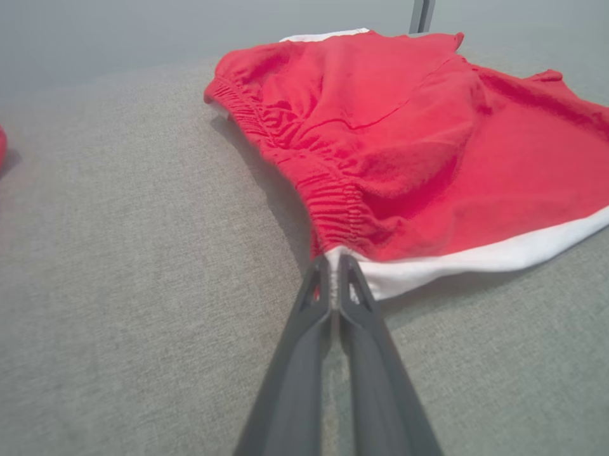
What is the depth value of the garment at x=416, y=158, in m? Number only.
0.151
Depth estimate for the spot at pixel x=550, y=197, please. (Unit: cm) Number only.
17.0
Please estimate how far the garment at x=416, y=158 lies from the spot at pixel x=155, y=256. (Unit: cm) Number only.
13.4
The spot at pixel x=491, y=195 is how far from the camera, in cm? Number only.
17.1
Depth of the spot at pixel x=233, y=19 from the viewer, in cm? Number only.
59.9
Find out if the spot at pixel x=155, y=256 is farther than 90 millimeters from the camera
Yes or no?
yes
